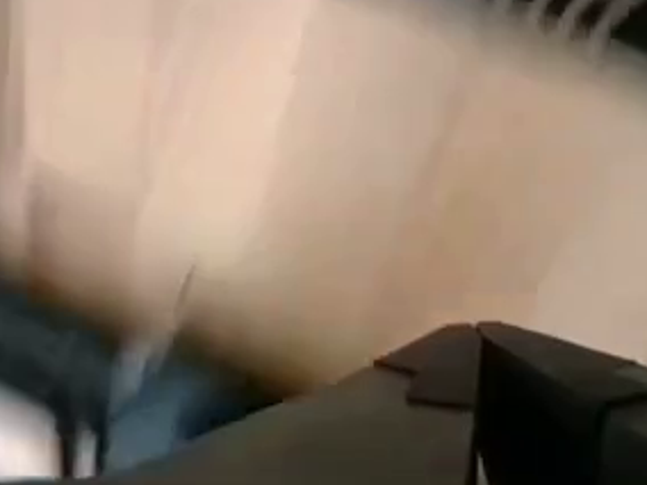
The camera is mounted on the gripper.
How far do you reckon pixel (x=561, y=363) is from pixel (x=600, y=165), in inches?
6 inches.

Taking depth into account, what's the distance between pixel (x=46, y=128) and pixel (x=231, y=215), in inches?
3 inches.

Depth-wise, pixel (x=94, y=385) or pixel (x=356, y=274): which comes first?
Pixel (x=356, y=274).

